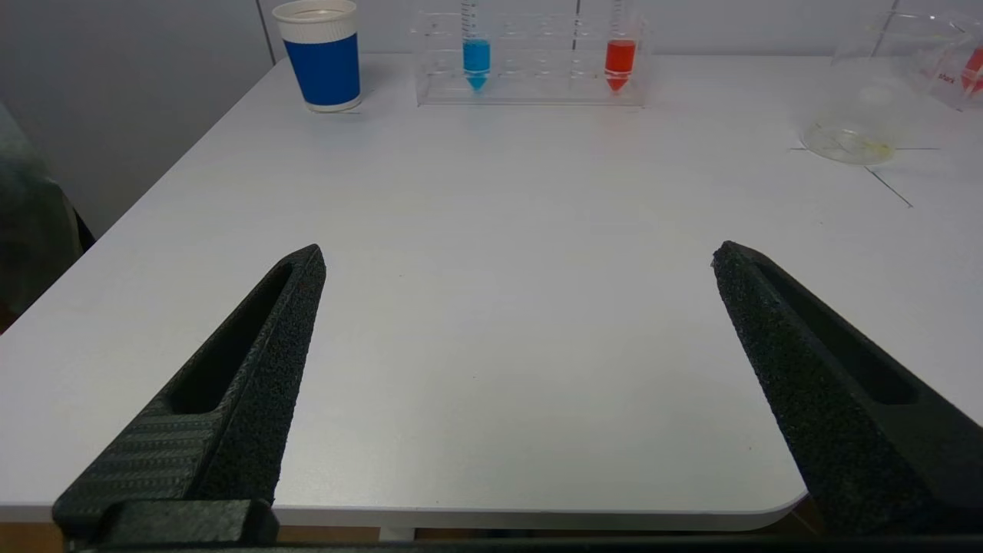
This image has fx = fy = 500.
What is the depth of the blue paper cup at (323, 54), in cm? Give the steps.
Actual size ≈ 6.3 cm
Edge pixels: (289, 57), (357, 53)
Apparent size = √((357 − 289)² + (57 − 53)²) = 68 px
Depth = focal length × actual size / apparent size = 500 × 6.3 / 68 = 46.3 cm
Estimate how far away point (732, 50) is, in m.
0.650
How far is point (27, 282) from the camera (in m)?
0.968
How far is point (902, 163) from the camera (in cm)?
42.0
